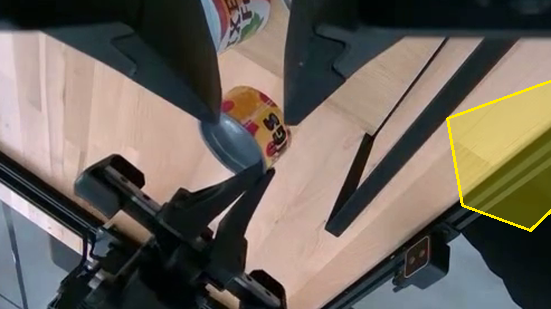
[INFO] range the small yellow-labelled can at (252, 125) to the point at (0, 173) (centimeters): 72.9
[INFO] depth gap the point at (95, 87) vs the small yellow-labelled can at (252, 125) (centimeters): 25.9
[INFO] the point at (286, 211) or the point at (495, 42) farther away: point at (286, 211)
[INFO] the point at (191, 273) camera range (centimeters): 25.2
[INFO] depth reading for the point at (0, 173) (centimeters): 74.9
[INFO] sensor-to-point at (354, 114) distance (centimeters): 33.1
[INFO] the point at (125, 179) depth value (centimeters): 27.8
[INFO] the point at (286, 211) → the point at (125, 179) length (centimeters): 26.8
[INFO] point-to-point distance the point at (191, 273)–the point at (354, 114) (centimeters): 19.4
